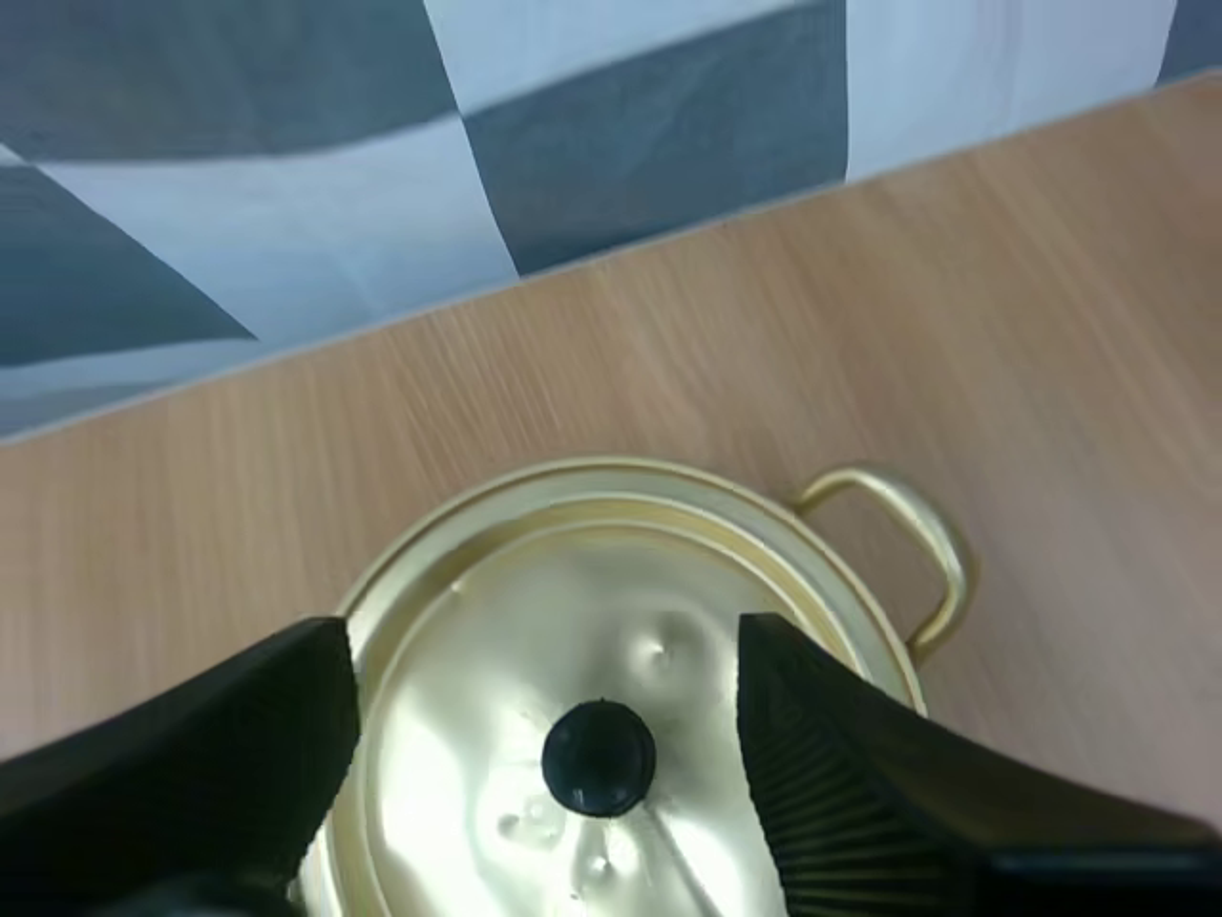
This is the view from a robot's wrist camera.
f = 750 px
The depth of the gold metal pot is 0.215 metres.
